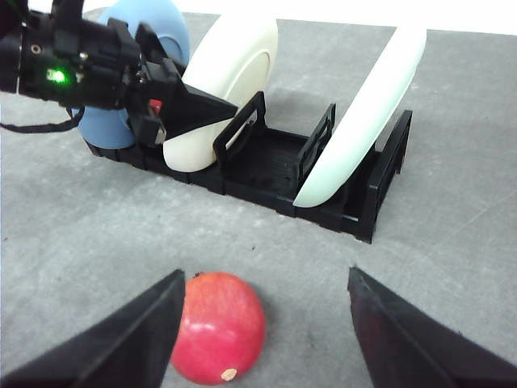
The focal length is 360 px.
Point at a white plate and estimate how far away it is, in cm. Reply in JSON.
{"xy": [376, 101], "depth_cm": 24.8}
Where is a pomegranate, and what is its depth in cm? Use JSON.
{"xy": [221, 335], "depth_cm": 25.2}
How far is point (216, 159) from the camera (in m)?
0.410
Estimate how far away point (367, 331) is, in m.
0.105
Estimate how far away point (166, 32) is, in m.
0.408
